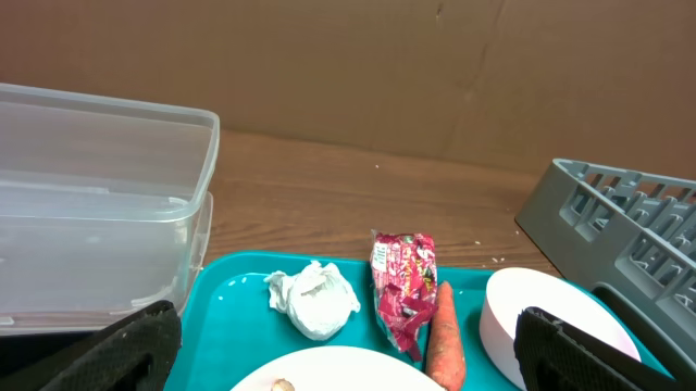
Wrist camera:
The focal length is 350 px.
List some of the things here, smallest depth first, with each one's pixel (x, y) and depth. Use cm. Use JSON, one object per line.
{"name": "white plate", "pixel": [321, 368], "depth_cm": 24.5}
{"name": "orange carrot", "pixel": [445, 363], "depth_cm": 25.4}
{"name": "teal tray", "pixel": [230, 329], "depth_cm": 27.2}
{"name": "crumpled white tissue", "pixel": [319, 301], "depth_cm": 28.0}
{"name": "white bowl", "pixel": [509, 291], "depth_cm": 32.1}
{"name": "red snack wrapper", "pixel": [404, 267], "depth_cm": 33.8}
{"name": "clear plastic container", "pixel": [106, 204], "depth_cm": 36.4}
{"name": "gray dish rack", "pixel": [626, 236], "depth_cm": 36.7}

